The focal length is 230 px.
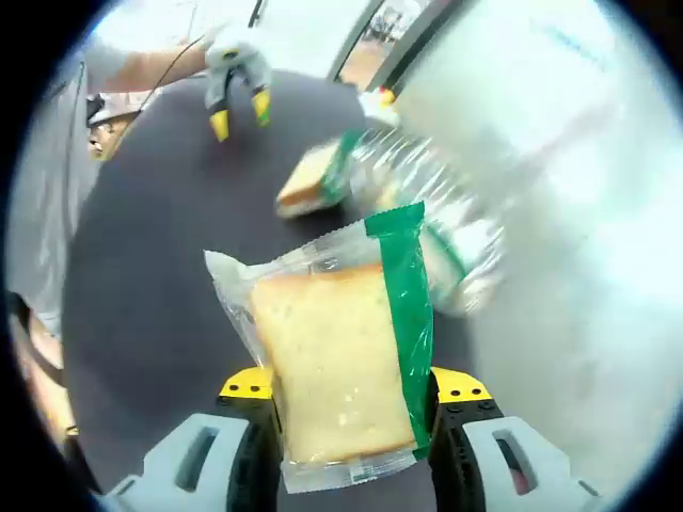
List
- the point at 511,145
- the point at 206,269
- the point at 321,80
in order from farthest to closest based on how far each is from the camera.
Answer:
the point at 321,80 → the point at 511,145 → the point at 206,269

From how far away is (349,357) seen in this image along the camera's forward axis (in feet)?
0.275

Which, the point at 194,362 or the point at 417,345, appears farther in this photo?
the point at 194,362

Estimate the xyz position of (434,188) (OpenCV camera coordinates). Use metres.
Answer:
(0.132, -0.117, 0.330)

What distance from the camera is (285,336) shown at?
0.088 m

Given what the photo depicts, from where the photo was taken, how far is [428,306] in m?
0.089

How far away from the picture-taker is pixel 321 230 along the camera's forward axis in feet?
1.024

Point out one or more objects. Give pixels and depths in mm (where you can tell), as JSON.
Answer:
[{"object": "dark counter", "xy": [138, 288]}, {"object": "held bread", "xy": [333, 373], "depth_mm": 82}]

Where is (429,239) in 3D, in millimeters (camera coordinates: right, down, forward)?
(88, -25, 244)

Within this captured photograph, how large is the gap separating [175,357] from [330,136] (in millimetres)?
456

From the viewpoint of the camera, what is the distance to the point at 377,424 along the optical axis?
0.074m

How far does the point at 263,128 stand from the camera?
1.118ft

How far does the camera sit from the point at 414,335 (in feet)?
0.283

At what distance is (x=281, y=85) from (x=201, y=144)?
0.309 m

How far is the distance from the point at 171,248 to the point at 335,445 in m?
0.267

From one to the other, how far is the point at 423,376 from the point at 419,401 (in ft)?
0.038

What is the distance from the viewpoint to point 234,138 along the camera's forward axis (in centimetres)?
30.6

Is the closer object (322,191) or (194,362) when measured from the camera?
(194,362)
